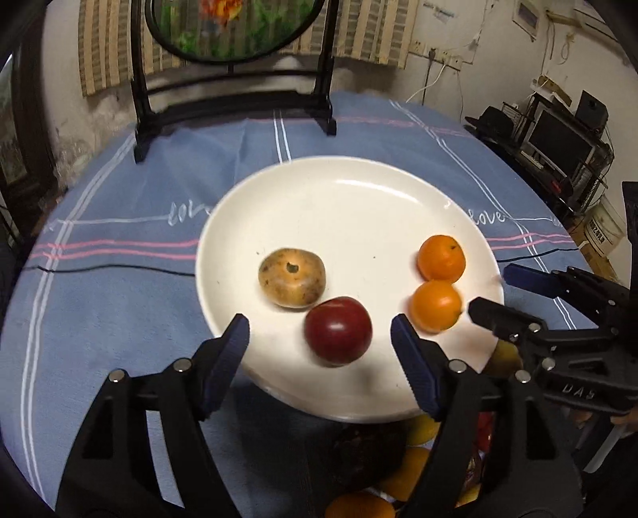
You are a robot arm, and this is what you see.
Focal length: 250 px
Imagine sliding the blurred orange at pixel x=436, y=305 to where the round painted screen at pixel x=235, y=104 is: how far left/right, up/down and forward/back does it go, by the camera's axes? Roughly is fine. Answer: Left 9 inches, up 12 inches and forward 8 inches
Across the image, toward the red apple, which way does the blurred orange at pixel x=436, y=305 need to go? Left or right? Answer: Left
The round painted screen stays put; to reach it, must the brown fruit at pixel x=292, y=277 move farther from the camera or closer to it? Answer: Farther
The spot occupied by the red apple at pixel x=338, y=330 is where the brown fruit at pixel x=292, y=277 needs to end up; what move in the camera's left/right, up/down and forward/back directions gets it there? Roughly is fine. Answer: Right 1 inch, down 1 inch and back 1 inch
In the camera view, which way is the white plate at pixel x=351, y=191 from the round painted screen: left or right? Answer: Right
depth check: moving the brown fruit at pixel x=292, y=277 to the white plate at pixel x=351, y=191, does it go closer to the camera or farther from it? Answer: Farther
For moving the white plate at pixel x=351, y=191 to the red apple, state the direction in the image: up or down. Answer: Down
